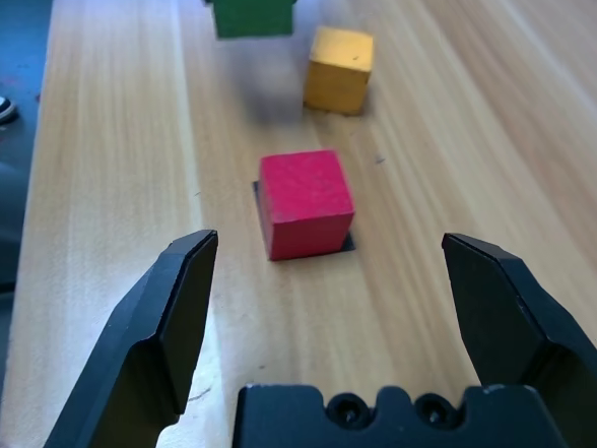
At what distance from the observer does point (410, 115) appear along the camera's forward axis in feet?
0.948

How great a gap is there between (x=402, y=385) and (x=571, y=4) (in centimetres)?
42.2

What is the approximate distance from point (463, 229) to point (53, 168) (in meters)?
0.244

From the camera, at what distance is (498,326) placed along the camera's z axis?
97 millimetres

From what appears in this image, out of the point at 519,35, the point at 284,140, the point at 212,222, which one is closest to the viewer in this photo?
the point at 212,222

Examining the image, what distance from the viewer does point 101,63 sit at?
27.9 centimetres

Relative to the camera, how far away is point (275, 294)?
205 mm

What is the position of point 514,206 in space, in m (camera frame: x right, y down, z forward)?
(0.138, -0.011, 0.255)

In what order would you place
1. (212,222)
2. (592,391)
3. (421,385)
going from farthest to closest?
(212,222) > (421,385) > (592,391)

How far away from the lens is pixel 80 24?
0.976 feet

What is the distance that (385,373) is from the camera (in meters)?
0.190

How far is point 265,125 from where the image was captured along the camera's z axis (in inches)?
10.51

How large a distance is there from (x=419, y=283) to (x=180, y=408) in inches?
6.26

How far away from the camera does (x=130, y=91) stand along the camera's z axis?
0.268 meters

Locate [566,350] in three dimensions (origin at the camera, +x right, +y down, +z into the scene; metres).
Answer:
(0.052, 0.025, 0.078)

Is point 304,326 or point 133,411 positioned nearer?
point 133,411

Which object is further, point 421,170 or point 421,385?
point 421,170

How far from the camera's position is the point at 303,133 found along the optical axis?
0.267 metres

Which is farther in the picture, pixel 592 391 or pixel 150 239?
pixel 150 239

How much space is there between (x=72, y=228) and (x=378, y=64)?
0.809 feet

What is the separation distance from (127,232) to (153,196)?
2.6 cm

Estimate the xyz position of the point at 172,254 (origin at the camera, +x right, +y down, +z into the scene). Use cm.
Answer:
(-3.1, 0.8, 10.0)

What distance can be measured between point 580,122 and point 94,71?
360 millimetres
